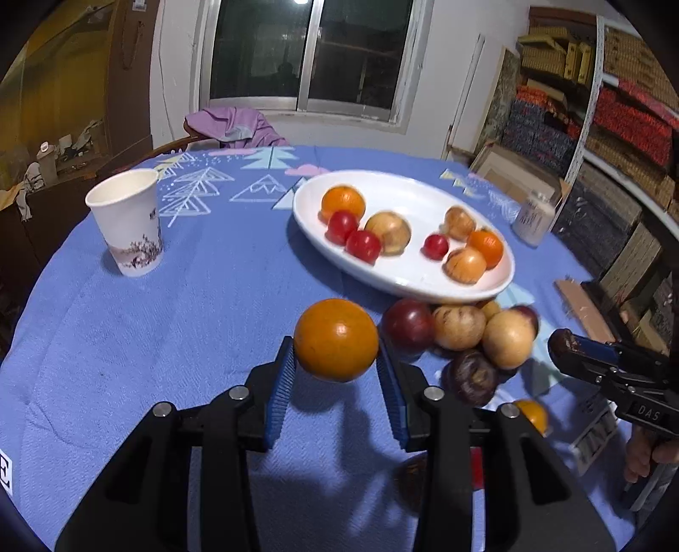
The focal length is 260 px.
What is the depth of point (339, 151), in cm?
50.6
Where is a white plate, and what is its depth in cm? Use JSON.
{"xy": [411, 271], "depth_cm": 24.1}
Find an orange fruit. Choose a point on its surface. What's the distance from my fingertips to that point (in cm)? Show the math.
Where the fingertips would meet: at (335, 348), depth ≈ 13.1 cm
Orange fruit: at (340, 198), depth ≈ 25.6 cm
Forward = object depth - fingertip depth = 25.6 - 13.1 = 12.5 cm
Right of the fingertips ≈ 0.5 cm
Down from the fingertips ≈ -11.7 cm
Total distance = sqrt(forward^2 + right^2 + down^2) = sqrt(12.5^2 + 0.5^2 + (-11.7)^2) = 17.1 cm
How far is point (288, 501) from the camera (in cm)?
9.7
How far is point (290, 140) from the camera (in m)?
1.196
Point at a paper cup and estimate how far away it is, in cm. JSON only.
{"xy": [123, 204], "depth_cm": 14.3}
